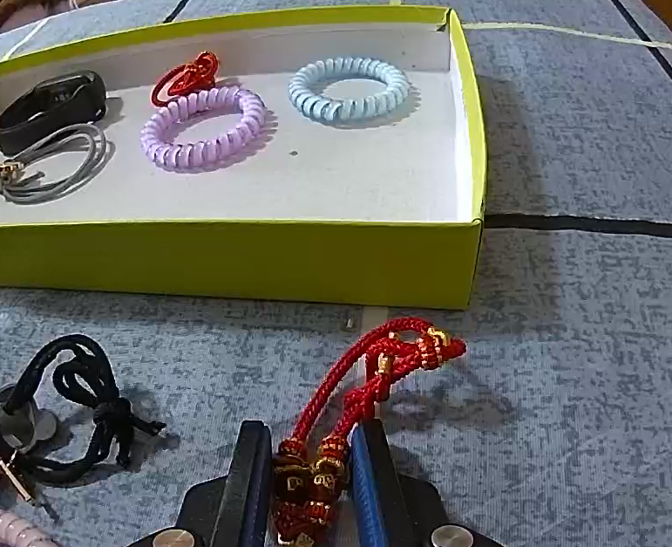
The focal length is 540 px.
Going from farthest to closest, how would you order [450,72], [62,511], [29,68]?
[29,68] → [450,72] → [62,511]

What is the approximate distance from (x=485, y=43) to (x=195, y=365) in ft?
0.745

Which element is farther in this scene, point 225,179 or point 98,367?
point 225,179

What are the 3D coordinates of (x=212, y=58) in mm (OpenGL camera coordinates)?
(-57, 102, -234)

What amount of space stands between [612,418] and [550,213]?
75 mm

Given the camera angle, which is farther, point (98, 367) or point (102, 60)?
point (102, 60)

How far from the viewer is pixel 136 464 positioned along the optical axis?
0.124 metres

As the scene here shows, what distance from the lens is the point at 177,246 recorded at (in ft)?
0.459

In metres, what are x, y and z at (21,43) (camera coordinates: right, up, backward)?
(-0.266, 0.204, -0.374)

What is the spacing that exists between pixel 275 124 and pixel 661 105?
0.596 ft

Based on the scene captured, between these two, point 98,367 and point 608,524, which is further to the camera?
point 98,367

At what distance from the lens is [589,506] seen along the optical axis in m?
0.106

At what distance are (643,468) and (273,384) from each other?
9.8 cm

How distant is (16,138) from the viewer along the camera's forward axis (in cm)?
22.4

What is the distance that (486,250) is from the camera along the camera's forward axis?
16.1 cm

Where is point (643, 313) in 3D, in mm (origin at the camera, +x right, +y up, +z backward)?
(91, -11, -140)

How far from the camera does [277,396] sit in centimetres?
13.5

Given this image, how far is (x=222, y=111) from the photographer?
0.755 ft

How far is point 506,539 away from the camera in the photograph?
0.104m

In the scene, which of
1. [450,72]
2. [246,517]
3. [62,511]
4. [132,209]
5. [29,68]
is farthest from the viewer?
[29,68]

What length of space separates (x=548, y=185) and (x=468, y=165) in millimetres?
40

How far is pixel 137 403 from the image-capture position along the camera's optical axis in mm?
136

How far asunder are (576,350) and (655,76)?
0.191m
